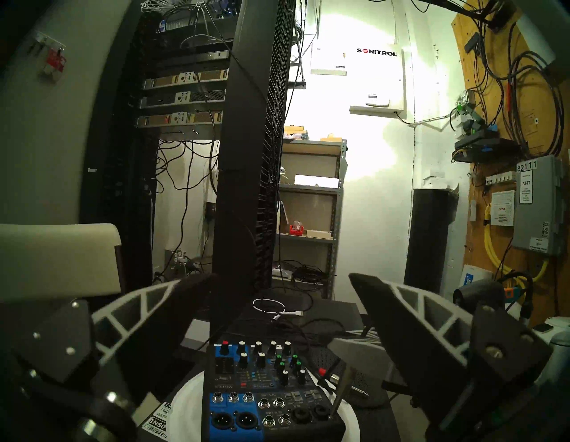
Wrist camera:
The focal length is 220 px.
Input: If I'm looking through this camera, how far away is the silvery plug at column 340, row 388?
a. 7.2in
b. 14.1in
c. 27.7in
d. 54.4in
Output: a
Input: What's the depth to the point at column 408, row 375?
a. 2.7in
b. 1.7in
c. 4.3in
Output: a
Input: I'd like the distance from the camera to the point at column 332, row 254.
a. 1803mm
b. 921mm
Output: a
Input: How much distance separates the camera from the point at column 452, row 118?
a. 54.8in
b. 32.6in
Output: a
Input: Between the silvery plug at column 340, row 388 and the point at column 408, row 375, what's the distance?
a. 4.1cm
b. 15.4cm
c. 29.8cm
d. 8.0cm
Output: b
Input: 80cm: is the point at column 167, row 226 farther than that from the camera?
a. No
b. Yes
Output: b
